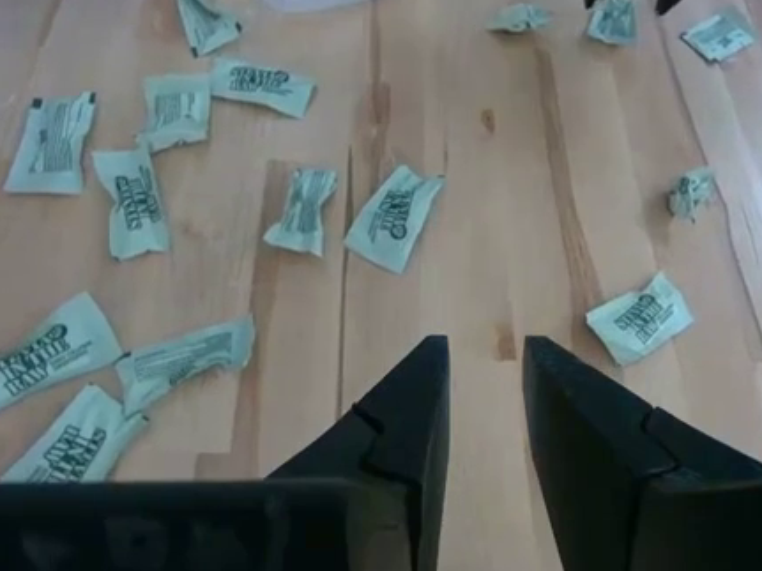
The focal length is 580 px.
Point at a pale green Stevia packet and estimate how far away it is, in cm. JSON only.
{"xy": [45, 172], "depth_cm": 28.4}
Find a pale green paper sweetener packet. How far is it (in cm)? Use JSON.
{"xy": [637, 322], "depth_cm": 30.4}
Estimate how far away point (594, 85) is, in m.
0.39
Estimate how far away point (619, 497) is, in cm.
6.4
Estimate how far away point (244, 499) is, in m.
0.04
